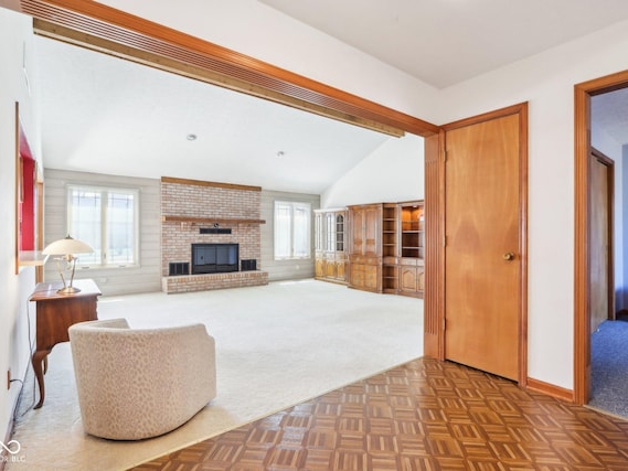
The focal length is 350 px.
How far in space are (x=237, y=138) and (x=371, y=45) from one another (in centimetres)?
470

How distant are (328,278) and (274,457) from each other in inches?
290

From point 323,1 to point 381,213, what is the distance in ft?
19.1

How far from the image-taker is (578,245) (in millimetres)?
2488

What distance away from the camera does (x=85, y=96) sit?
16.8 ft

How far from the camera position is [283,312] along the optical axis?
18.7ft

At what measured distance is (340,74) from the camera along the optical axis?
2623mm

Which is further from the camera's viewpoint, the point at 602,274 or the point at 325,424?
the point at 602,274

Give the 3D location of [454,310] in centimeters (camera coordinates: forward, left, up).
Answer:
(332, -137, -73)

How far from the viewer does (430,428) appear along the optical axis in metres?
2.21

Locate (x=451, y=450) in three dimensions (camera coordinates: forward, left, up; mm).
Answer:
(1986, -806, -1255)

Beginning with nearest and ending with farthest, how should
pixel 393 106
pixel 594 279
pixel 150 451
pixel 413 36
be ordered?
1. pixel 150 451
2. pixel 413 36
3. pixel 393 106
4. pixel 594 279

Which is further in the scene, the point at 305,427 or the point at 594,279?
the point at 594,279

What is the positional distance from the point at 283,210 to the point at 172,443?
787 cm

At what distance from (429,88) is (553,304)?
7.29ft

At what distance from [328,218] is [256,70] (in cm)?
726

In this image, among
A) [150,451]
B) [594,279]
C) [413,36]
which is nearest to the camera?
[150,451]

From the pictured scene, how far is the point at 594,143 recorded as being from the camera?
4.37m

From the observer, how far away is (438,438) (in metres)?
2.11

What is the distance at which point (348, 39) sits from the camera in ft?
8.44

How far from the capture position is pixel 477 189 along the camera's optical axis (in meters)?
3.11

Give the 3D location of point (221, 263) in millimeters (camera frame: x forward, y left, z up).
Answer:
(8458, 2227, -666)

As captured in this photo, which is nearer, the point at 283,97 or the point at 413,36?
the point at 413,36
